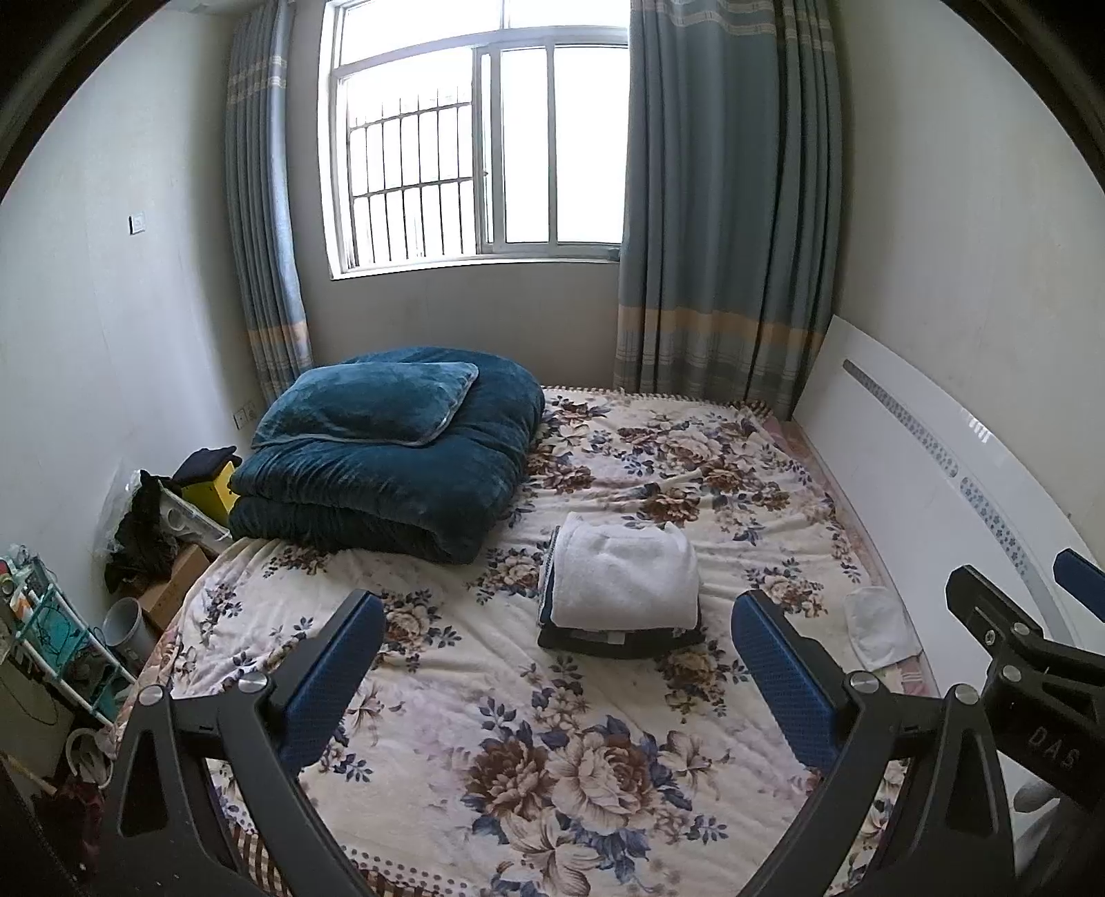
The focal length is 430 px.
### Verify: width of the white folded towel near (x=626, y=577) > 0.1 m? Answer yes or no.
Yes

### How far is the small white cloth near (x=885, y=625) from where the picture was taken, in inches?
Looks like 27.0 in.

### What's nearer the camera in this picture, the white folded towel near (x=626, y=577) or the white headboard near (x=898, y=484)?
The white folded towel sits closer.

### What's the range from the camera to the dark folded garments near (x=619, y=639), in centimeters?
I'd say 66.9 cm.

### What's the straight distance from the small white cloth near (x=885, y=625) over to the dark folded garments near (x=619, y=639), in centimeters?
roughly 63.1 cm

